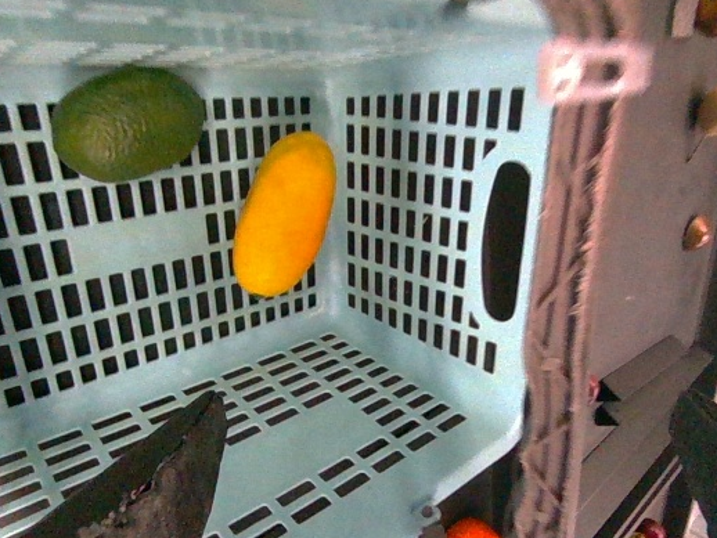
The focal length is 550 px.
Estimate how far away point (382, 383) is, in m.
0.412
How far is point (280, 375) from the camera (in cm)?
40.8
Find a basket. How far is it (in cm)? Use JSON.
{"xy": [368, 385], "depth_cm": 40.9}
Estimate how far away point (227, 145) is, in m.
0.359
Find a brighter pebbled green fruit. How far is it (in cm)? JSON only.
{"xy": [129, 123], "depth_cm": 27.7}
